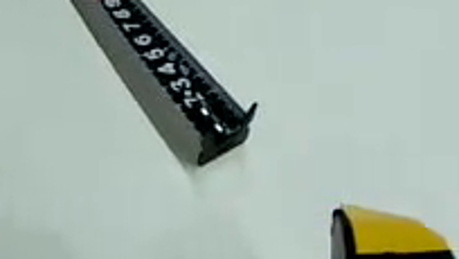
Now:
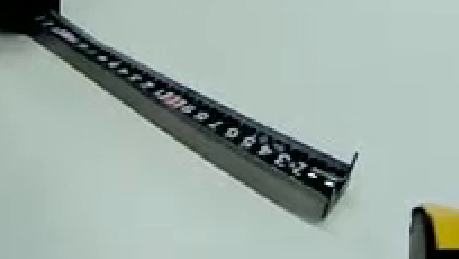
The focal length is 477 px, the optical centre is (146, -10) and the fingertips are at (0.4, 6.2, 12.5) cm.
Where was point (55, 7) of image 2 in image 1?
out of view
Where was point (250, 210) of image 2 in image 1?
[132, 130]
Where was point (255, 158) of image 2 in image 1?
[152, 74]
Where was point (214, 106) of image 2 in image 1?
[140, 8]
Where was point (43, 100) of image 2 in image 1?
out of view
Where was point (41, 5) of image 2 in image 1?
out of view
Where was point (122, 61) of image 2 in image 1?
out of view
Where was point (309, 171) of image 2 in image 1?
[201, 105]
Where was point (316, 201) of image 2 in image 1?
[194, 142]
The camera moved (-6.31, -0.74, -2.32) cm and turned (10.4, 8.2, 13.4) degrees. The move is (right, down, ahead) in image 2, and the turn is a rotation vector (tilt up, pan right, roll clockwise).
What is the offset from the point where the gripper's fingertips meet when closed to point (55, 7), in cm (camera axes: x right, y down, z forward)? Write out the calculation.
Same point in image 1: out of view, so can't triangulate
Depth ≈ 34.4 cm
Right of the camera ≈ -6.7 cm
Down from the camera ≈ 1.3 cm
Offset = (right, down, depth) − fingertips = (-6.7, 1.3, 34.4) − (0.4, 6.2, 12.5) = (-7.1, -4.9, 21.9) cm
Between the fingers? no
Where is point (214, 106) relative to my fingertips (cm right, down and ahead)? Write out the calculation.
Same point in image 1: (140, 8)
Lens distortion: small
Without the rotation = (140, 8) rotated by (-10.4, -8.2, -13.4) degrees = (85, 105)
Shift in x = 85 − 214 = -129 px
Pixels from centre = 85 − 146 = -61 px
Depth = (focal length × move right − pixels from centre × move ahead) / shift = (477 × (-6.31) − (-61) × (-2.32)) / (-129) = (-3009.87 − 141.52) / (-129) = -3151.39 / (-129) = 24.4 cm
Right of the camera ≈ 3.6 cm
Down from the camera ≈ 6.1 cm
Offset = (right, down, depth) − fingertips = (3.6, 6.1, 24.4) − (0.4, 6.2, 12.5) = (3.2, -0.1, 11.9) cm
Between the fingers? no
